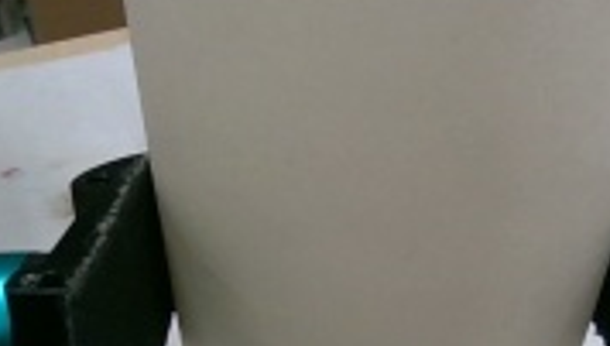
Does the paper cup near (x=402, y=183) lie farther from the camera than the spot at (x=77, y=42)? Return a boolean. false
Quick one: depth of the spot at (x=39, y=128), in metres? The depth is 0.391 metres.
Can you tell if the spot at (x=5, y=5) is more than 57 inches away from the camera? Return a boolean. true
